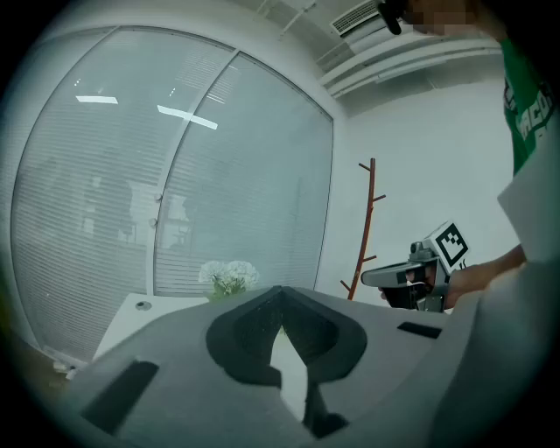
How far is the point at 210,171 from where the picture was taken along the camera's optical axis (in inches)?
22.45

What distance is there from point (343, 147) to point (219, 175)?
1301mm

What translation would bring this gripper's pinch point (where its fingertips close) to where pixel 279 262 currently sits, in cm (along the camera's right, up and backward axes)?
(-1.2, -20.7, -72.4)

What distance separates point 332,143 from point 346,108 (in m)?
0.877

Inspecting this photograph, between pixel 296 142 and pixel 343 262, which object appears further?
pixel 343 262

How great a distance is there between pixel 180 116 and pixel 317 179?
984mm

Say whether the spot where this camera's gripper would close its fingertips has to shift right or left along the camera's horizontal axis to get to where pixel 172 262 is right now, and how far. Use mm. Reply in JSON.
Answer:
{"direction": "left", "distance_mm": 489}

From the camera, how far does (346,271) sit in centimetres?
97.9

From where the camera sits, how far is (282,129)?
80.3 cm

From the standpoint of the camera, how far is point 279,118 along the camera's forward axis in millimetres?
787

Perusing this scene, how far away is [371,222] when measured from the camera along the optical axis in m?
0.973

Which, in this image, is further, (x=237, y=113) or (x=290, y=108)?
(x=290, y=108)

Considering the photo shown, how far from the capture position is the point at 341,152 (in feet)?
3.957

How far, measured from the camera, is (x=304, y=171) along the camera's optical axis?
0.941 metres

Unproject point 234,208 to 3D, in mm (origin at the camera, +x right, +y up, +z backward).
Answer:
(-236, 73, -652)

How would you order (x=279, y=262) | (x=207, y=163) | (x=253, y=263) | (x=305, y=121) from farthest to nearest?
1. (x=305, y=121)
2. (x=279, y=262)
3. (x=253, y=263)
4. (x=207, y=163)

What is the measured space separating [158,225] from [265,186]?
57.4cm

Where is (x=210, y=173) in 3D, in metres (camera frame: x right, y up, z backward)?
(-0.335, 0.237, -0.572)

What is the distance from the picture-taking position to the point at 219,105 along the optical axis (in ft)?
1.792

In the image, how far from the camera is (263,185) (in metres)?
0.747

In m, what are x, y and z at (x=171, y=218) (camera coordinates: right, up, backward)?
(-0.475, 0.020, -0.480)

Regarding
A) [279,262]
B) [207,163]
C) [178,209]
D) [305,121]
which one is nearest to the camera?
[178,209]

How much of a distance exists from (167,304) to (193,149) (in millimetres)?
703

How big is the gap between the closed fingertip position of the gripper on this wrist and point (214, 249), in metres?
0.597

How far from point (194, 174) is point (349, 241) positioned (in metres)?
1.151

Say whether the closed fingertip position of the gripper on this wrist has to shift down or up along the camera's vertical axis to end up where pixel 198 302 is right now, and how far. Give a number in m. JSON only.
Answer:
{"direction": "down", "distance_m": 0.309}

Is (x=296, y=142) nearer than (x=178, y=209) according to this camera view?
No
